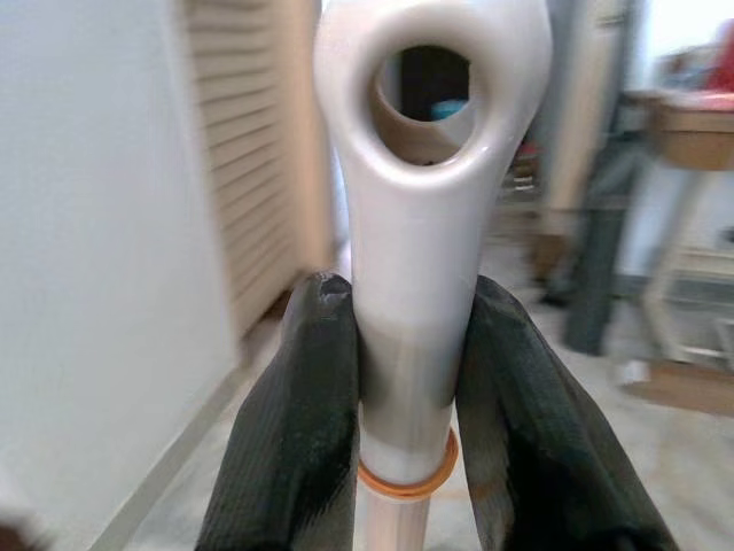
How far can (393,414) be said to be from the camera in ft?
0.292

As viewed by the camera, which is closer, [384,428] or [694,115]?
[384,428]

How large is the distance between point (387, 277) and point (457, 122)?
25 mm

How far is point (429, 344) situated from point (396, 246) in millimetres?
19

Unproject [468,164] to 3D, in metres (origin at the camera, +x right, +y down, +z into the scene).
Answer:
(0.013, -0.014, 0.062)

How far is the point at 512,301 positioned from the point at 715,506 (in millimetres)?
1166

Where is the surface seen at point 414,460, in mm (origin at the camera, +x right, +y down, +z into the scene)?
(9, 39, 98)

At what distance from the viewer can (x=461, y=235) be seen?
0.067m

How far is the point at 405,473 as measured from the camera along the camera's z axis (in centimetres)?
10.0

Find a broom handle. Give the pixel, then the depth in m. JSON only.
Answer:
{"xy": [414, 287], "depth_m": 0.070}

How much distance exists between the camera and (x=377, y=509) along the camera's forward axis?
110mm

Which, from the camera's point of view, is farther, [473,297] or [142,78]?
[142,78]

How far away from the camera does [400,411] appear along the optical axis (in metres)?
0.088

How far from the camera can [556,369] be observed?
68 millimetres

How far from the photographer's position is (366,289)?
0.243ft

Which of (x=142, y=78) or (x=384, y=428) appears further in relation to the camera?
(x=142, y=78)

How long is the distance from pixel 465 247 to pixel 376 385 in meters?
0.032

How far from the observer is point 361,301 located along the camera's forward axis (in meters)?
0.076
